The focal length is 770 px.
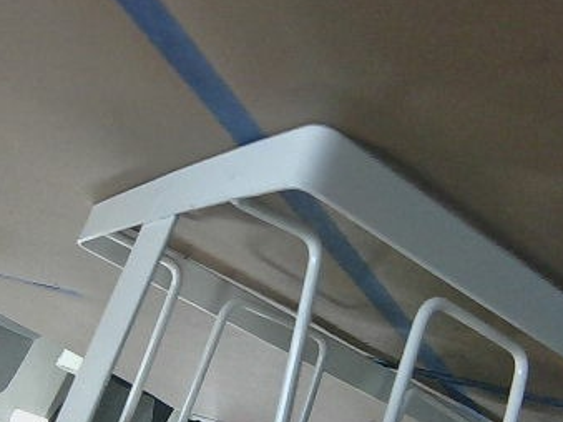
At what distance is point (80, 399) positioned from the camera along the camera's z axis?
18.7cm

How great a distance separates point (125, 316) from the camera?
0.19 m

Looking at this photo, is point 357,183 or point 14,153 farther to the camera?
point 14,153

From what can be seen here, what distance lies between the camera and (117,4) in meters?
0.14

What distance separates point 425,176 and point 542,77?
4.4cm

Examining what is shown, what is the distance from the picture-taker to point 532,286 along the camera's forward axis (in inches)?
7.17

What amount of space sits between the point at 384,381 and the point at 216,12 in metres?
0.22

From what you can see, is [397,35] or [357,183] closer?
[397,35]

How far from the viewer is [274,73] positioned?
144mm

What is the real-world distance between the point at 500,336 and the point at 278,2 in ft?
0.40

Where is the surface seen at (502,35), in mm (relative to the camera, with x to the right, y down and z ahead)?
(32, -25, 114)

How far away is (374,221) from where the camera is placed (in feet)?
0.51

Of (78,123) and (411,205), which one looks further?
(78,123)

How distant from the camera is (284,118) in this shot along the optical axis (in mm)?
158

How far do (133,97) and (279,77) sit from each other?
43 millimetres

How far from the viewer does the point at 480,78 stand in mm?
125

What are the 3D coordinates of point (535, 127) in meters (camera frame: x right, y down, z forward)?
(0.043, -0.014, 0.132)
